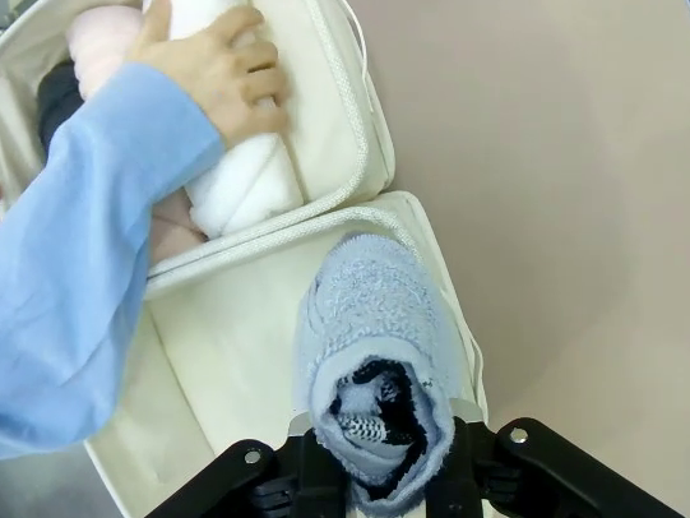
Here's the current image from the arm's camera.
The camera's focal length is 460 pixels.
The white towel near (248, 181) lies at roughly 0.30 m from the camera.
Checking point (333, 459) against the pink towel near (101, 36), the one with less depth is point (333, 459).
distance from the white towel near (248, 181) to the pink towel near (101, 36) is roughly 0.17 m
The estimated distance from point (134, 116) to the dark grey towel near (56, 93) is 0.17 m.
A string stretched from point (156, 78) to point (333, 459) would measure 0.24 m.
